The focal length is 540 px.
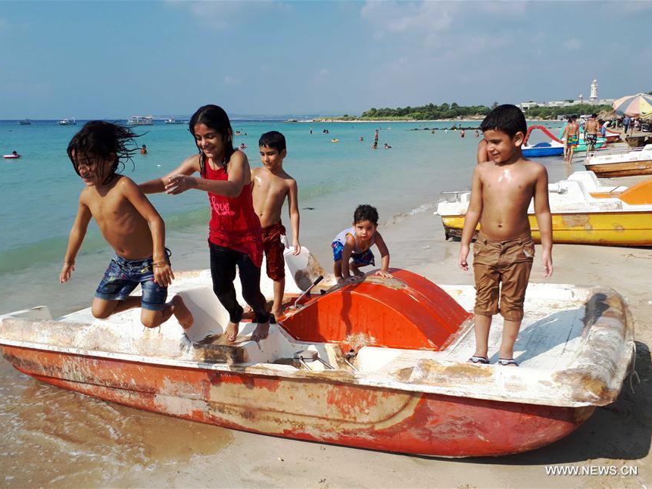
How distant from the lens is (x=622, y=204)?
8.26 m

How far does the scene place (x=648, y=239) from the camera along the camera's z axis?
806 cm

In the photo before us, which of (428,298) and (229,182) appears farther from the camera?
(428,298)

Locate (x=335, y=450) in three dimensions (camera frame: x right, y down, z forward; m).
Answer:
(0.06, 1.36, 3.57)

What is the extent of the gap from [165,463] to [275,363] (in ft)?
3.21

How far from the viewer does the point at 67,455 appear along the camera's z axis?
3.85 meters

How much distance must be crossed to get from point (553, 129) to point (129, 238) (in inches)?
2113

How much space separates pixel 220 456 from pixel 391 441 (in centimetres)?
117

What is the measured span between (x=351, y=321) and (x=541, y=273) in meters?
4.08

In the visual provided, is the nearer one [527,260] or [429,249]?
[527,260]

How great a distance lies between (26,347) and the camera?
14.6 feet

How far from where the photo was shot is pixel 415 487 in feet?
10.5

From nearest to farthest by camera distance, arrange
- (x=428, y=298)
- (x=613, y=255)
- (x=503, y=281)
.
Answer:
1. (x=503, y=281)
2. (x=428, y=298)
3. (x=613, y=255)

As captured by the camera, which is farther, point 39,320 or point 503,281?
point 39,320

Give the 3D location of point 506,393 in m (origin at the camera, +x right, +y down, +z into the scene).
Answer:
(0.95, 0.78, 2.85)

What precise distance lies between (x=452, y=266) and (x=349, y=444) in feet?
16.1

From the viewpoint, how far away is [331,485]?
3270 millimetres

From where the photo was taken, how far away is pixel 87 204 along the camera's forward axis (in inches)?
142

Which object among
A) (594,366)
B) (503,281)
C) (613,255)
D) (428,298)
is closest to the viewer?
(594,366)

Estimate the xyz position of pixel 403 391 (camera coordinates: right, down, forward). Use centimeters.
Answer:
(44, 84, 310)

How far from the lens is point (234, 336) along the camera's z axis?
4049 mm

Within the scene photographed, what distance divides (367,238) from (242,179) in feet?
4.99

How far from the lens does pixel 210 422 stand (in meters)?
3.88
